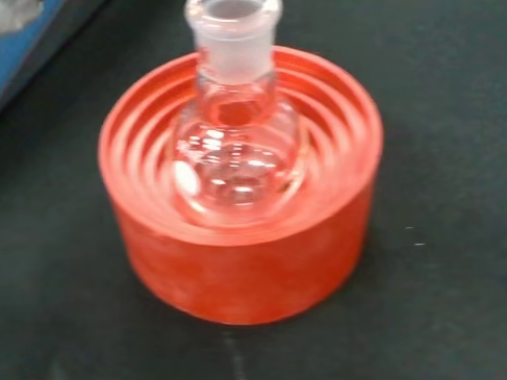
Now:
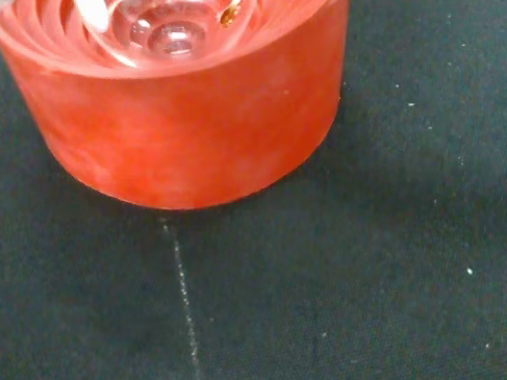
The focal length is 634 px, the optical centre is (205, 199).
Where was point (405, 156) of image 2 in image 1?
[414, 288]
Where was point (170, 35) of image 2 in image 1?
[237, 197]
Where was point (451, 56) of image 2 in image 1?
[450, 204]
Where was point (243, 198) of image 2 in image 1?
[288, 318]
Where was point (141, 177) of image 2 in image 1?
[212, 303]
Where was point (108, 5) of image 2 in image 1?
[196, 176]
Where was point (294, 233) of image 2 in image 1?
[329, 350]
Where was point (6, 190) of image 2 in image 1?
[103, 303]
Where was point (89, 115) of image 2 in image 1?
[180, 263]
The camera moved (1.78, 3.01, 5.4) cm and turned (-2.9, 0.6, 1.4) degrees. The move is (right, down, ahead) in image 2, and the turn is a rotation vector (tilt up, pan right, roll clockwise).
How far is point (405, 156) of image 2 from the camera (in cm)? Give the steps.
In image 1: (414, 288)
Lens distortion: small
With the camera's turn undone = (414, 288) rotated by (2.9, -0.6, -1.4) degrees = (407, 250)
Shift in y = 250 - 156 = 94 px
Pixels from centre = 250 - 199 = 51 px
Depth = (focal length · move down - pixels from centre · move ahead) / shift = (634 · 3.01 - 51 · 5.4) / 94 = (1908.34 - 275.4) / 94 = 1632.94 / 94 = 17.4 cm
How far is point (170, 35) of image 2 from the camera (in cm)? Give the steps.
In image 1: (237, 197)
Lens distortion: small
With the camera's turn undone = (237, 197) rotated by (2.9, -0.6, -1.4) degrees = (230, 164)
Shift in y = 164 - 35 = 129 px
Pixels from centre = 164 - 199 = -35 px
Depth = (focal length · move down - pixels from centre · move ahead) / shift = (634 · 3.01 - (-35) · 5.4) / 129 = (1908.34 - (-189)) / 129 = 2097.34 / 129 = 16.3 cm
